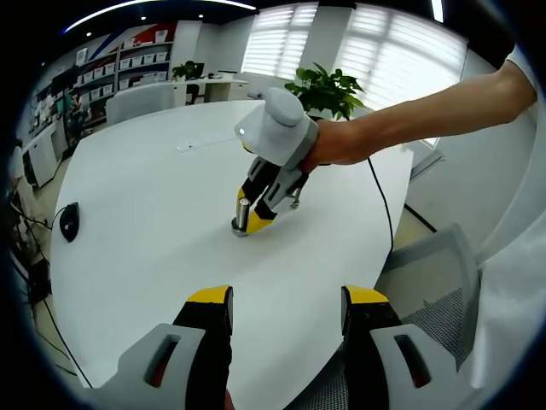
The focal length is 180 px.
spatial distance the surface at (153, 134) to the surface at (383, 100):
260.5 cm
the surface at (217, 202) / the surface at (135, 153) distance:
37.9 cm
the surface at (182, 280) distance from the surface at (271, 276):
13.3 cm
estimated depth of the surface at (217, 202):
34.1 cm
